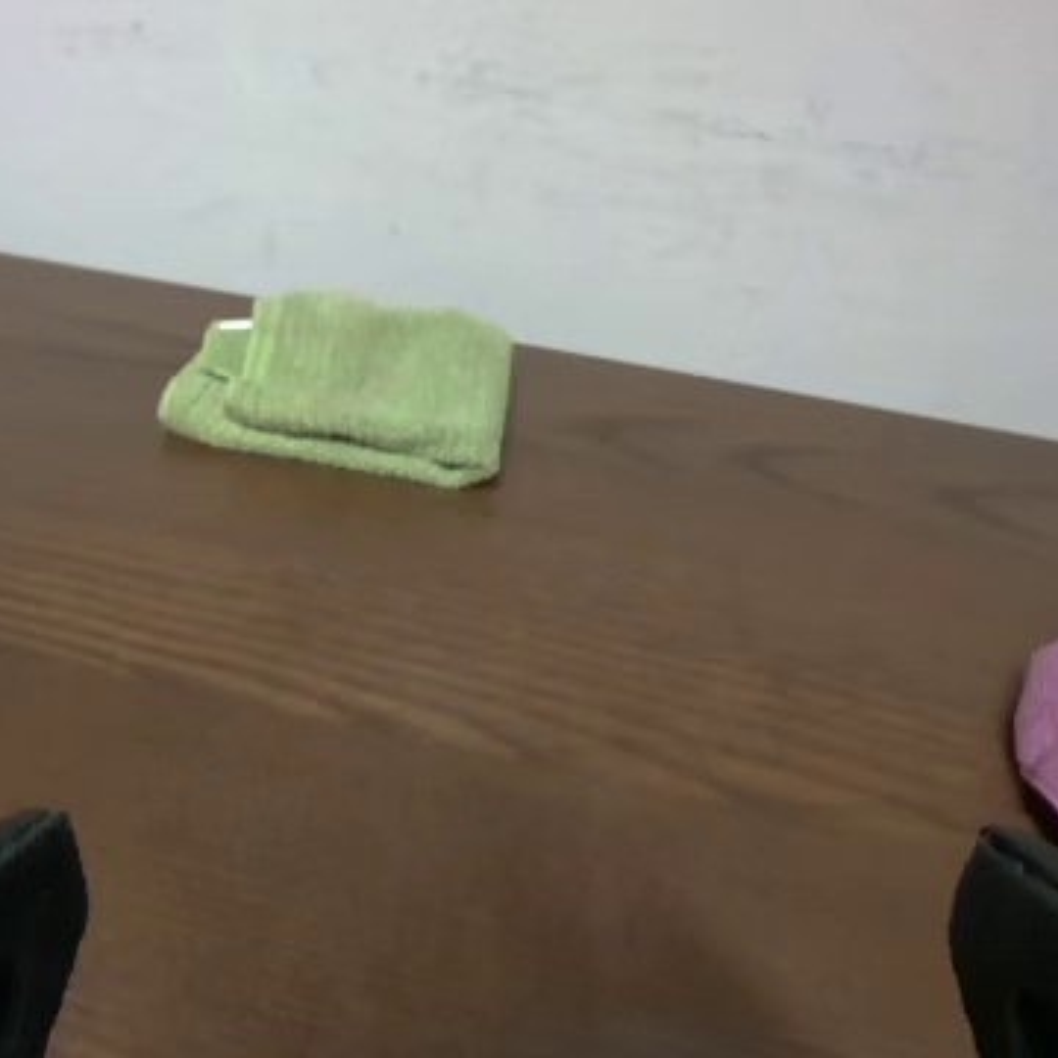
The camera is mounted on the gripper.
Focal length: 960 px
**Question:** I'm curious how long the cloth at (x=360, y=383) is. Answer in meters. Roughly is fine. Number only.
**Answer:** 0.16

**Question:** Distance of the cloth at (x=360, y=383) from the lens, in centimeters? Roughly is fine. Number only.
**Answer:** 48

